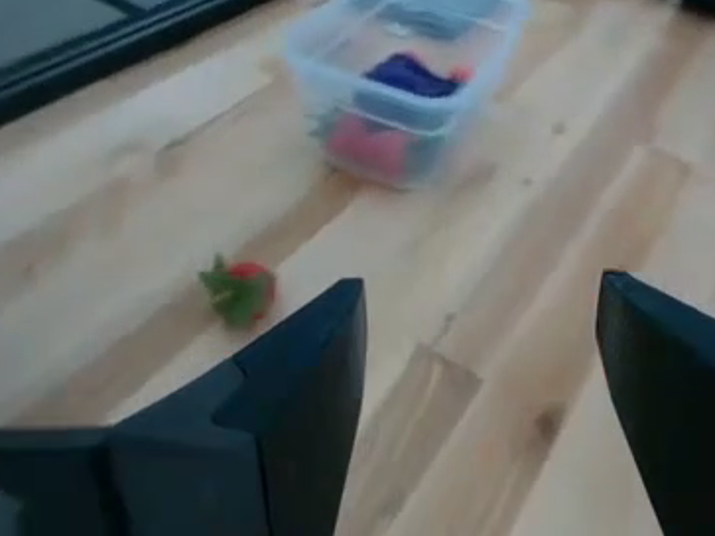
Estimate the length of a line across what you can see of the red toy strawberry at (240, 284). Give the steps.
Physical span: about 3.2 cm
Endpoints: (216, 309), (260, 265)
Span in the image = sqrt((260 - 216)^2 + (309 - 265)^2) = 62 px
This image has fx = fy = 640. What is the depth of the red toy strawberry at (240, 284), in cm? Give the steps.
Depth = focal length * physical span / span in the image = 640 * 3.2 / 62 = 33.0 cm
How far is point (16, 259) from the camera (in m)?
0.35
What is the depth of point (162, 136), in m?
0.44
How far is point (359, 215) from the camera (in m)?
0.40
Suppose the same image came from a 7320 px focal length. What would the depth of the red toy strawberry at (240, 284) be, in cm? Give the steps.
Depth = focal length * physical span / span in the image = 7320 * 3.2 / 62 = 377.8 cm
